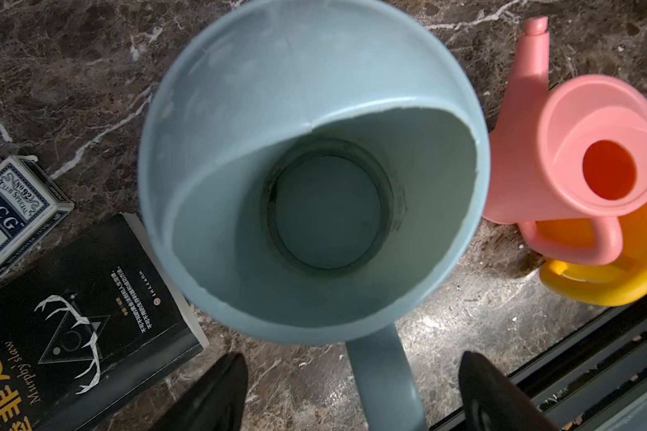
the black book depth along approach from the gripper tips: 11.4 centimeters.
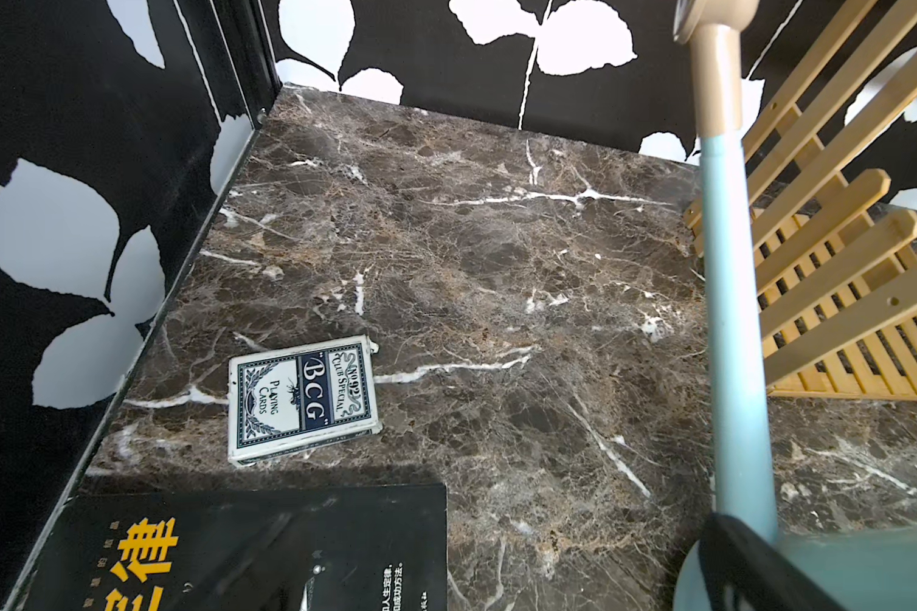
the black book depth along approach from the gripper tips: 7.4 centimeters.
